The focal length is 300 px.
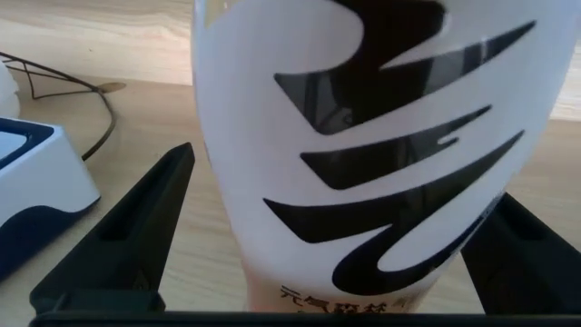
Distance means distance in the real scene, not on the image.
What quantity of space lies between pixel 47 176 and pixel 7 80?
24.4 cm

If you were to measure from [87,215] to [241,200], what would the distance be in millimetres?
223

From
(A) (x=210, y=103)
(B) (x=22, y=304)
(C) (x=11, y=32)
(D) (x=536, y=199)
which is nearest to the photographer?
(A) (x=210, y=103)

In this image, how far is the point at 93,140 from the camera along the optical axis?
341mm

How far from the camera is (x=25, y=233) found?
0.601 feet

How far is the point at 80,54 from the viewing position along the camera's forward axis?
0.466 m

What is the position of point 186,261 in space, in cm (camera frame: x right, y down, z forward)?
(-7.1, 6.5, 19.7)

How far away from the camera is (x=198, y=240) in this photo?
212 mm

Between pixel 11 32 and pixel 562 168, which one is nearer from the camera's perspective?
pixel 562 168

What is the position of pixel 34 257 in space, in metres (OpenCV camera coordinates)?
(-0.173, 0.063, 0.196)

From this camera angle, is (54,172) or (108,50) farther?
(108,50)

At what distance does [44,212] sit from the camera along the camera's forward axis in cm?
19.4

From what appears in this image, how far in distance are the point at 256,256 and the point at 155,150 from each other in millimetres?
284

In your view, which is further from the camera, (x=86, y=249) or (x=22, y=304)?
(x=22, y=304)

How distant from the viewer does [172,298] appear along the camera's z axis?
0.174m

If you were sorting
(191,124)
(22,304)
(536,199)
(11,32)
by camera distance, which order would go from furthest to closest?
(11,32), (191,124), (536,199), (22,304)

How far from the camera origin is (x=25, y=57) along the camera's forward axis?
49.8cm

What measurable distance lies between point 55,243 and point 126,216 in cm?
17.8

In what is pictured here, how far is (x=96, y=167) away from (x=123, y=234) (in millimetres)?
263

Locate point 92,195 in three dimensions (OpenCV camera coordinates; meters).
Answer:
(-0.156, 0.025, 0.227)

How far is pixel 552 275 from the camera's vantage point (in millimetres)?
69

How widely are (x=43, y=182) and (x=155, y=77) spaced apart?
0.309m

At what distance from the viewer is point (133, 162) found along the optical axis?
11.85 inches
